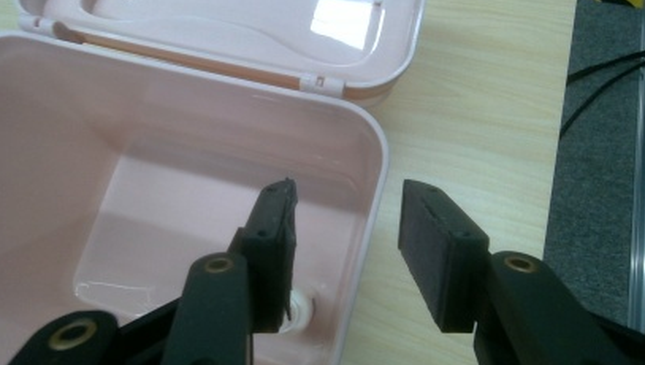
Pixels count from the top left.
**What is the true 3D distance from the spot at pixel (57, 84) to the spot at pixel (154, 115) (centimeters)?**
about 5.6 cm

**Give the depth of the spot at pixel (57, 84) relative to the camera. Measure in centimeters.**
about 20.3 cm

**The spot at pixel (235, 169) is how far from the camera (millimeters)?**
about 277 mm

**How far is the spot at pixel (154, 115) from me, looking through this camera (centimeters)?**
about 23.9 cm

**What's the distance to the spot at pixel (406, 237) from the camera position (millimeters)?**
about 97 mm

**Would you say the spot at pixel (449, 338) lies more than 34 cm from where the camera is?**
no

